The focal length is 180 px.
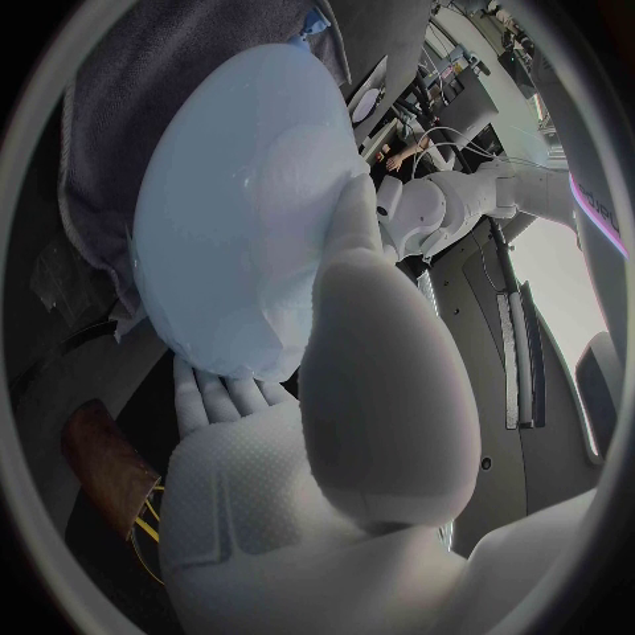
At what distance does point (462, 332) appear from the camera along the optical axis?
1502 millimetres
